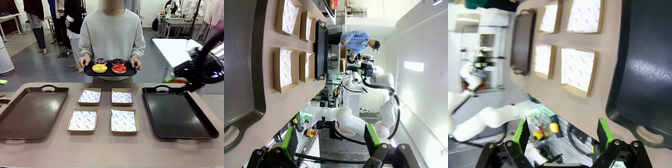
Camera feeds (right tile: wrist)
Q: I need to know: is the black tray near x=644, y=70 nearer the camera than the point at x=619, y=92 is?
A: Yes.
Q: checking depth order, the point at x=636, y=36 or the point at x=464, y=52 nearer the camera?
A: Checking the point at x=636, y=36 against the point at x=464, y=52, the one with less depth is the point at x=636, y=36.
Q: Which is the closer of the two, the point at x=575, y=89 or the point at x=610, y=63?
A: Looking at the point at x=575, y=89 and the point at x=610, y=63, what sits nearer the lens is the point at x=610, y=63.
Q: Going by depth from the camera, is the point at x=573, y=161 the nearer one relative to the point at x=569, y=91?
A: No.
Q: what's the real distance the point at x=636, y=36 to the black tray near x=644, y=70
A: From the point at x=636, y=36 to the black tray near x=644, y=70 it is 3.3 inches.
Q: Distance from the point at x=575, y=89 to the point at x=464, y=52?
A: The direct distance between the point at x=464, y=52 and the point at x=575, y=89 works out to 151.1 inches.
